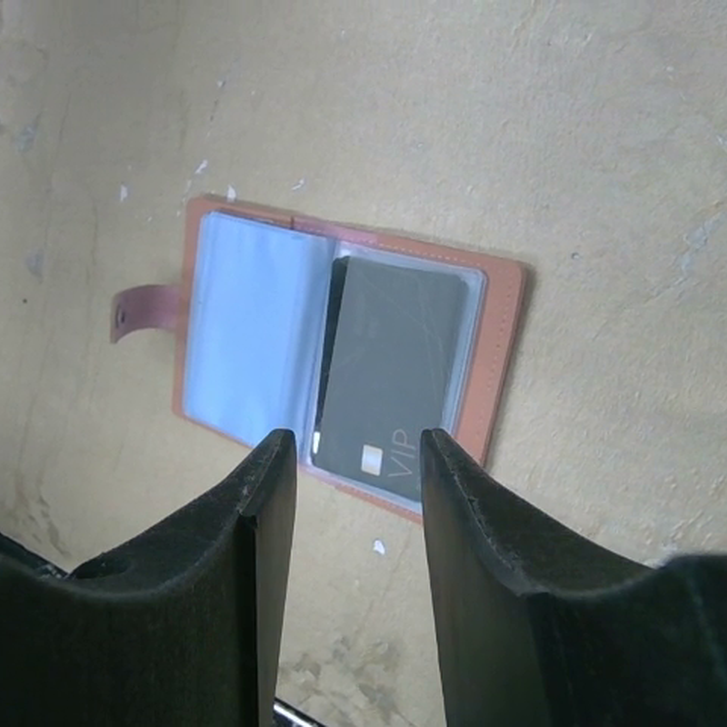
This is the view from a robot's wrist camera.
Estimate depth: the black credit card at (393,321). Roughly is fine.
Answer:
25 centimetres.
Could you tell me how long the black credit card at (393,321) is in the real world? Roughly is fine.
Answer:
9 centimetres.
